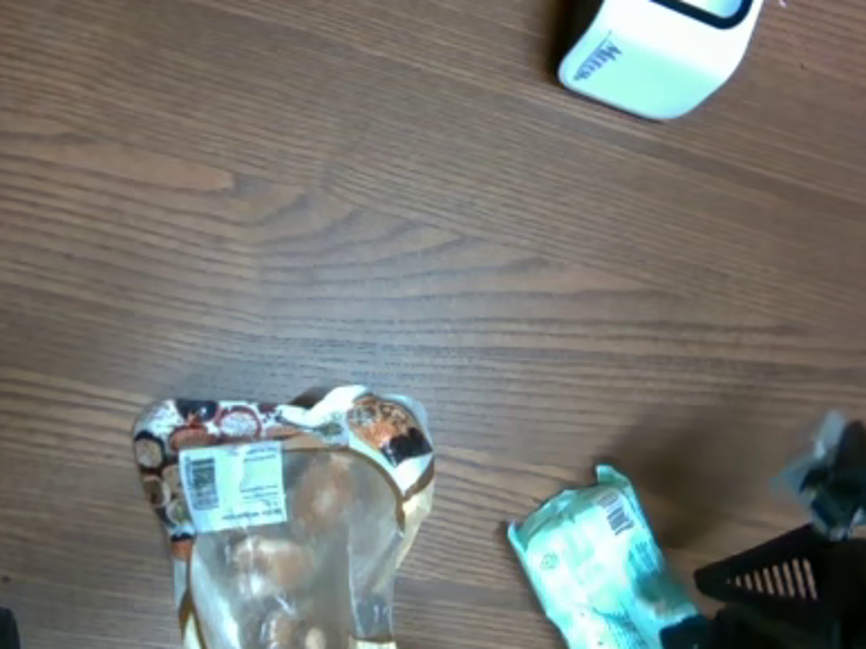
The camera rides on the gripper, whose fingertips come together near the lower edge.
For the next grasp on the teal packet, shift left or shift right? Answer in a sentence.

The lateral correction needed for the teal packet is to the right.

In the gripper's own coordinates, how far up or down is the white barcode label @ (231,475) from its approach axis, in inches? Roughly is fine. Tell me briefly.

The gripper should go 5 inches down.

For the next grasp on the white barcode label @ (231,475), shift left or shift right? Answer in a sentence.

The lateral correction needed for the white barcode label @ (231,475) is to the left.

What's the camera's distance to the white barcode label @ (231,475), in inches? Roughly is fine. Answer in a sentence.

The picture puts the white barcode label @ (231,475) at a depth of 13 inches.

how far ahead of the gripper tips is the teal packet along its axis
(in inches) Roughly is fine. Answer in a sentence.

Along the tool axis, the teal packet sits beyond the tool tip by 9 inches.

